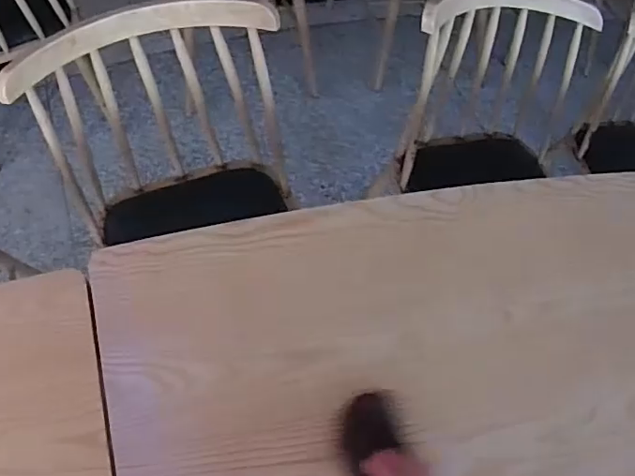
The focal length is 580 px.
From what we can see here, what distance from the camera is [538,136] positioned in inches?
55.39

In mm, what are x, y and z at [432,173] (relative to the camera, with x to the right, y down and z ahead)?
(359, -204, 1743)

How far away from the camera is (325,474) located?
2.092ft

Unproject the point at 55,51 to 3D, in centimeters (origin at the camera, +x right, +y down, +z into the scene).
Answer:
(-37.6, -30.9, 80.8)

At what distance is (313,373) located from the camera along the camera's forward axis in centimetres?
69.3

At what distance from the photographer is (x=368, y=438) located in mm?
654

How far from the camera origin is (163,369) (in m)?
0.67

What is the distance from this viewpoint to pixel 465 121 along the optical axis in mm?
1329

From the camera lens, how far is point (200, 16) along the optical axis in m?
0.87

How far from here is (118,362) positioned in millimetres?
672

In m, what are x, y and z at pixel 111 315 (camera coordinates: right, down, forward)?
(-0.259, 0.097, 0.691)

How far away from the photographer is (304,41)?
1.77 m
